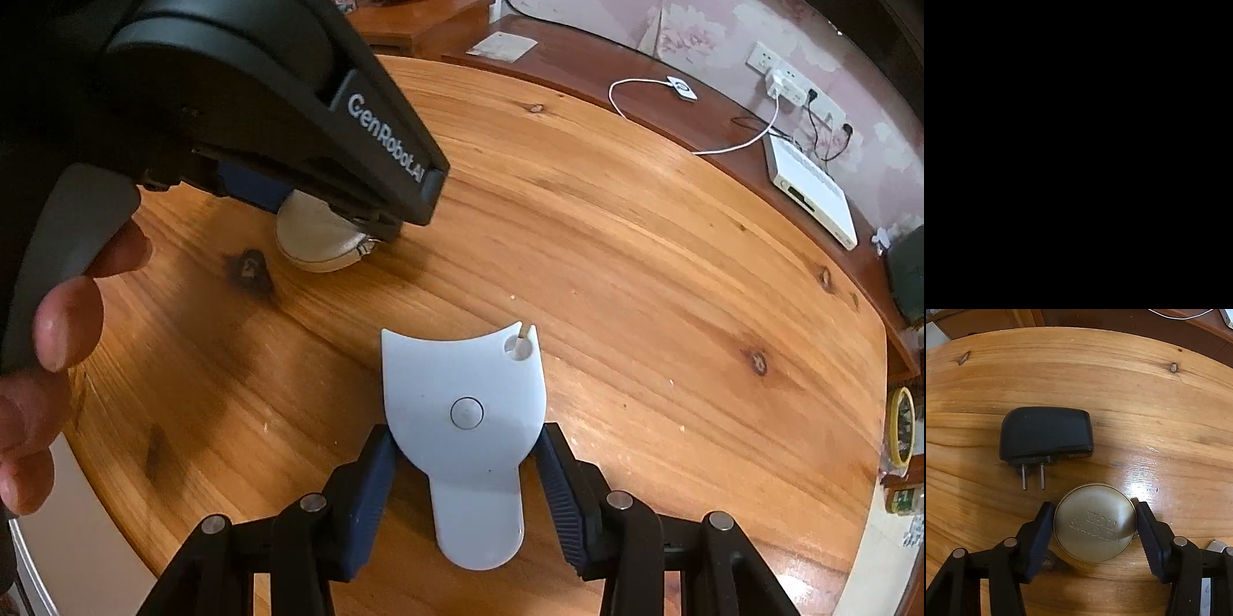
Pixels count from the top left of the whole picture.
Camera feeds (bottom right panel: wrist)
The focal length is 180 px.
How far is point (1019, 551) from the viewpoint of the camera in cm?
7.3

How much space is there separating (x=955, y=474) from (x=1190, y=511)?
0.189m

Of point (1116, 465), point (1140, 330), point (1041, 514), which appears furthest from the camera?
point (1140, 330)

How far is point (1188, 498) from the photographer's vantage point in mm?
117

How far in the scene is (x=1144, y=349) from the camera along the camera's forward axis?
0.127 metres

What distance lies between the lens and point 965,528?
0.412 feet

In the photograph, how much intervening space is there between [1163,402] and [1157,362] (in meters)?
0.037

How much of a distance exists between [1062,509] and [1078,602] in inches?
3.37

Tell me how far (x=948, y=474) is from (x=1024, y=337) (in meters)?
0.138

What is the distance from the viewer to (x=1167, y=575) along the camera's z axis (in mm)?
59

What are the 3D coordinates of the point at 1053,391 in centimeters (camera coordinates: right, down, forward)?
(-2.0, -5.2, 12.9)

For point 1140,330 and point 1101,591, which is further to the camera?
point 1140,330

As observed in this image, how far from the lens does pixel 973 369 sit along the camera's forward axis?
13.6 cm

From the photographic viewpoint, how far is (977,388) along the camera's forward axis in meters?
0.133

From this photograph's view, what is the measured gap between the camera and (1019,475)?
0.126 metres

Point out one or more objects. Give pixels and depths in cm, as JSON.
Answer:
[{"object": "worktop", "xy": [1183, 414], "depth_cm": 12.2}]

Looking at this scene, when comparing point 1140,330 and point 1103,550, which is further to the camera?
point 1140,330

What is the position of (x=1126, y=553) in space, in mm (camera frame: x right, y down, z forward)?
(33, 66, 117)
